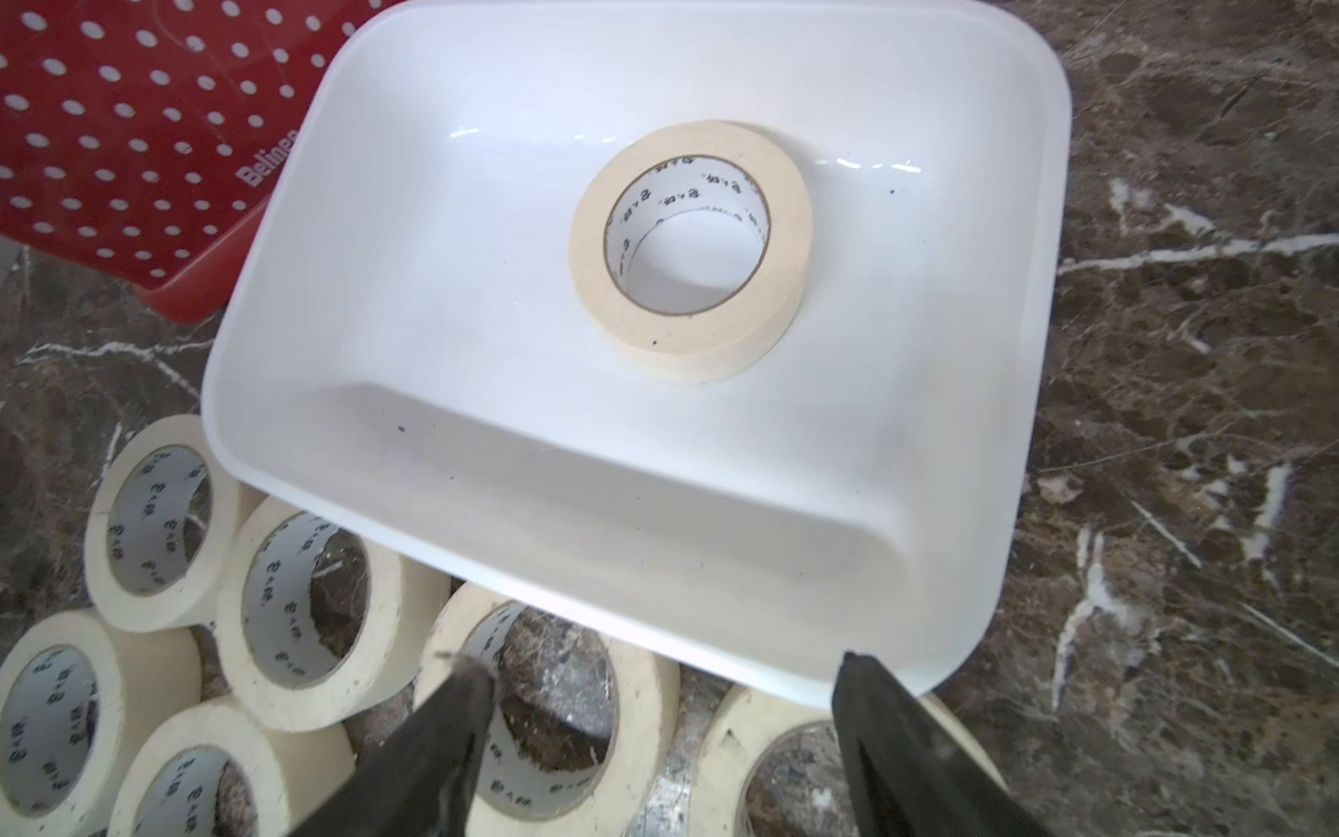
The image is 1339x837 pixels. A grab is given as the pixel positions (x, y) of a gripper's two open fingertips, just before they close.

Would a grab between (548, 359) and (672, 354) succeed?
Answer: No

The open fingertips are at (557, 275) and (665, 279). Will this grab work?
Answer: Yes

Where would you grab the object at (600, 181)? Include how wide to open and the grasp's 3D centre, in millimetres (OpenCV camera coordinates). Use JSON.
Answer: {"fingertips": [[739, 249], [823, 217]], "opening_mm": 44, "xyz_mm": [59, -88, 242]}

